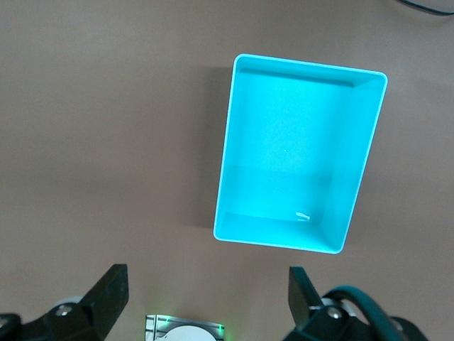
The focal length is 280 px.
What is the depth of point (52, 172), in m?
0.583
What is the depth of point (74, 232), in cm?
62.2
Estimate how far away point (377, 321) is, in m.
0.099
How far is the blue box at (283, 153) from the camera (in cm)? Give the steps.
Real size ≈ 26.2 cm
Edges: (224, 146), (365, 163)
Size in pixels = √((365 − 224)² + (163 − 146)²) = 142 px
Depth = focal length × real size / size in pixels = 280 × 26.2 / 142 = 51.7 cm
